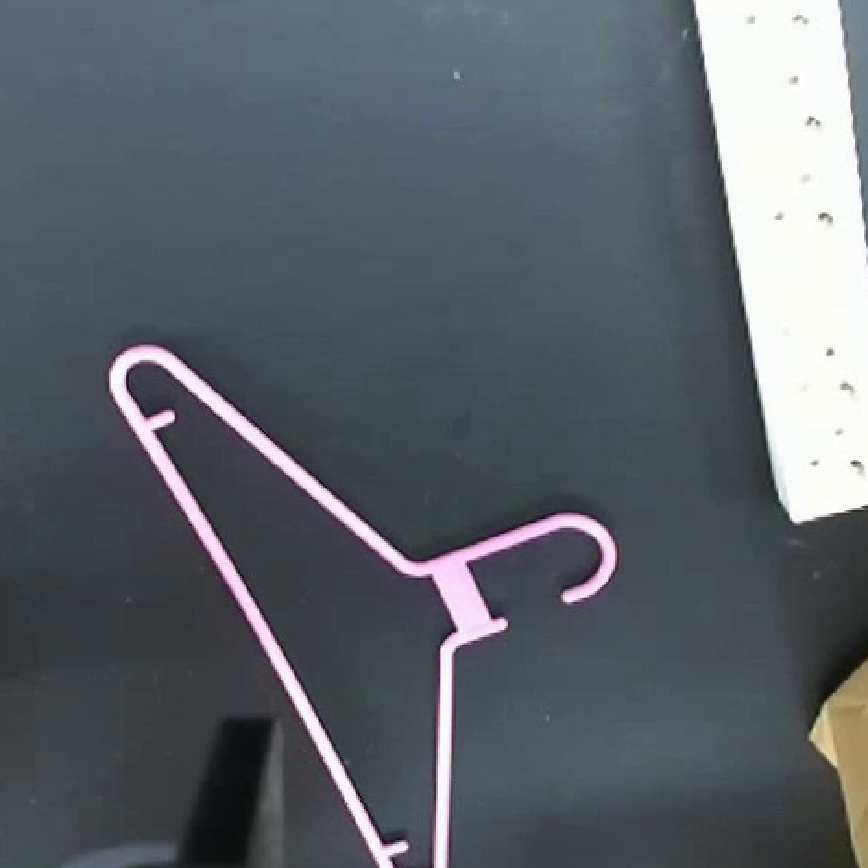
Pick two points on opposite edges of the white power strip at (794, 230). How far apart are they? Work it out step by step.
Physical size ≈ 5.6 cm
Endpoints: (733, 240), (862, 219)
Apparent size = √((862 − 733)² + (240 − 219)²) = 131 px
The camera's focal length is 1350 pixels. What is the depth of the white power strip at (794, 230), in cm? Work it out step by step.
Distance = focal length × physical size / apparent size = 1350 × 5.6 / 131 = 57.7 cm
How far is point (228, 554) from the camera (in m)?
0.726
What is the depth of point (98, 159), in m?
0.611
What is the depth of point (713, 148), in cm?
60.9
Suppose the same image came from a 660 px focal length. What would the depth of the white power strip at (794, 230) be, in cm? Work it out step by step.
Distance = focal length × physical size / apparent size = 660 × 5.6 / 131 = 28.2 cm
